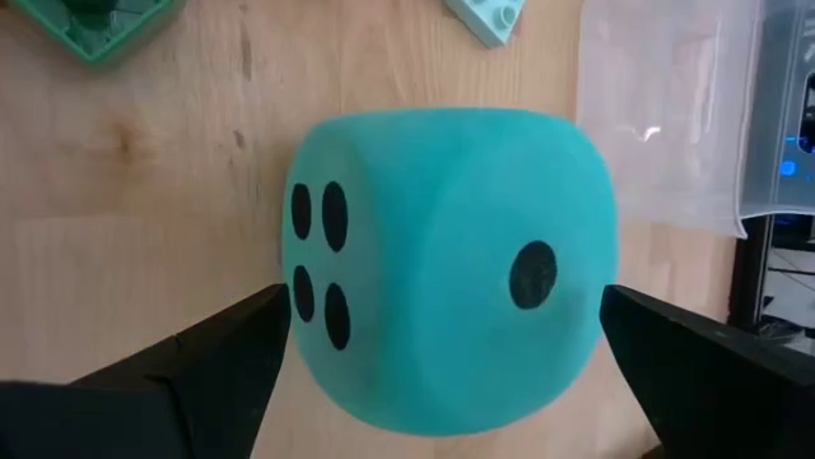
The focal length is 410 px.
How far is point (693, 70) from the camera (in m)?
0.29
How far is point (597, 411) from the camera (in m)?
0.32
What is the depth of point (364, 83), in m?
0.16
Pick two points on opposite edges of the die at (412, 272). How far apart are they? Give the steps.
True size ≈ 10.3 cm
Edges: (284, 272), (616, 272)
Size in the image = 616 - 284 = 332 px
